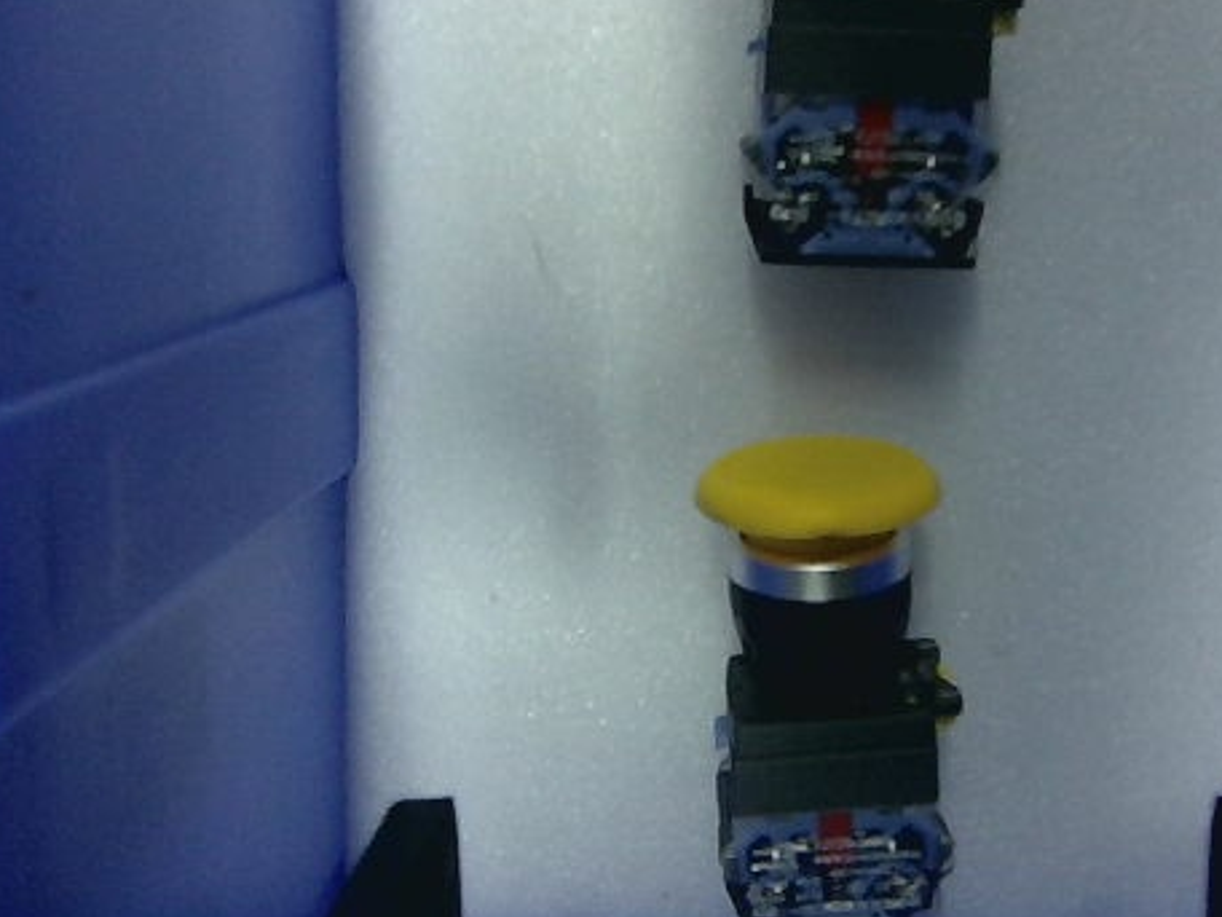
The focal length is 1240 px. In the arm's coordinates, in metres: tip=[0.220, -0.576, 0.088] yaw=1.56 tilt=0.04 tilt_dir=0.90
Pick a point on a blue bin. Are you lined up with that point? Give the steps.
Blue bin: pixel (119, 312)
Going straight down, the gripper lands at: (825, 720)
Gap right in the image: about -0.081 m
Gap up in the image: about 0.069 m
Image right, in the arm's axes = (cos(yaw), sin(yaw)) = (cos(1.56), sin(1.56)) = (0.011, 1.000)
Image up, in the arm's axes = (-sin(yaw), cos(yaw)) = (-1.000, 0.011)
Move = gap right * image right + gap up * image up = -0.081 * (0.011, 1.000) + 0.069 * (-1.000, 0.011) = (-0.070, -0.080) m
Target = tip + move = (0.220, -0.576) + (-0.070, -0.080) = (0.150, -0.656) m
Length of the move = sqrt((-0.070)^2 + (-0.080)^2) = 0.106 m
Lined up (within 0.02 m)? 0.106 >= 0.02, so no
